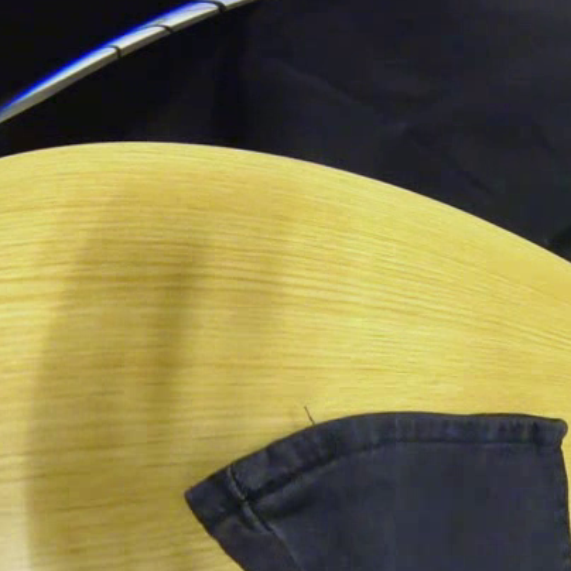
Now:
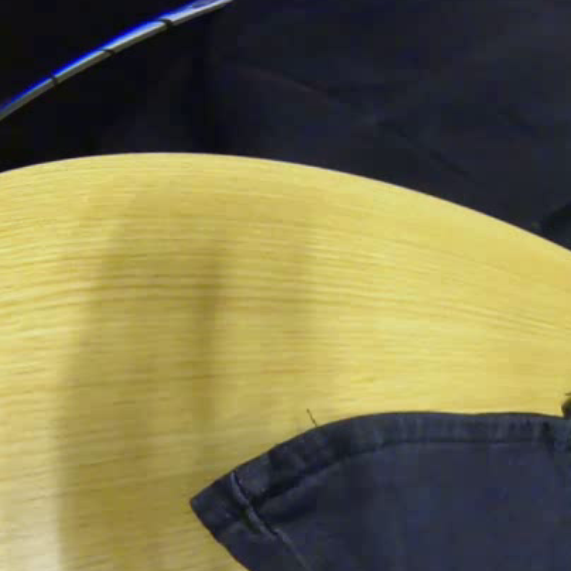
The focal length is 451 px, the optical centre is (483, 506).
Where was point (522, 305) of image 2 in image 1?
[549, 324]
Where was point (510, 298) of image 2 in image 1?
[540, 318]
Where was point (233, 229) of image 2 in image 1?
[311, 236]
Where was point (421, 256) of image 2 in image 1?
[468, 275]
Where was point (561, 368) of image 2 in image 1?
out of view
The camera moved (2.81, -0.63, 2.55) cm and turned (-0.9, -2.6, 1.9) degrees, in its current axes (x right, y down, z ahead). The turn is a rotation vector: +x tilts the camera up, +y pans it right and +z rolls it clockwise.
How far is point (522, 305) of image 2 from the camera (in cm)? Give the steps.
Match in image 1: (549, 324)
Lens distortion: too large to triangulate
Depth by eye ≈ 24.6 cm
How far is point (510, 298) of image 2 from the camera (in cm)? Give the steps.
Match in image 1: (540, 318)
Lens distortion: too large to triangulate
Depth by eye ≈ 23.8 cm
